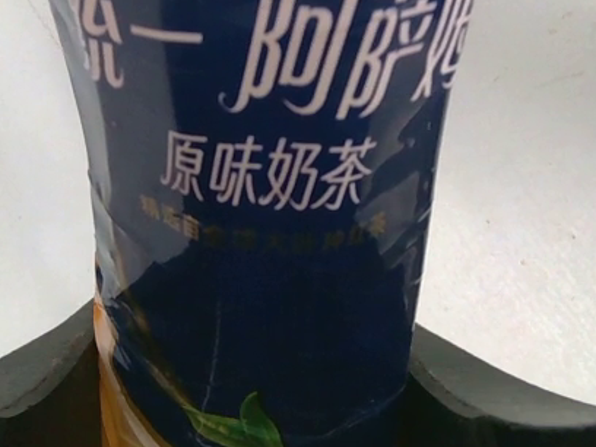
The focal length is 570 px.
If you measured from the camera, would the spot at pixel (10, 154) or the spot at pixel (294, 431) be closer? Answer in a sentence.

That's the spot at pixel (294, 431).

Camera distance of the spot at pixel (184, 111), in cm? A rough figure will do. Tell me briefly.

Approximately 6 centimeters.

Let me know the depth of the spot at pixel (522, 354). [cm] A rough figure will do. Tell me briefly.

31 centimeters from the camera.

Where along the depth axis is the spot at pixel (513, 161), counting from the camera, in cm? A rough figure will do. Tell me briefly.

Maybe 32 centimeters.

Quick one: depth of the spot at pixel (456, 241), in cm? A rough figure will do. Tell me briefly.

32 centimeters.

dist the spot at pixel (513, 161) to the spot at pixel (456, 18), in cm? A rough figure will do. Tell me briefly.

Somewhere around 28 centimeters.

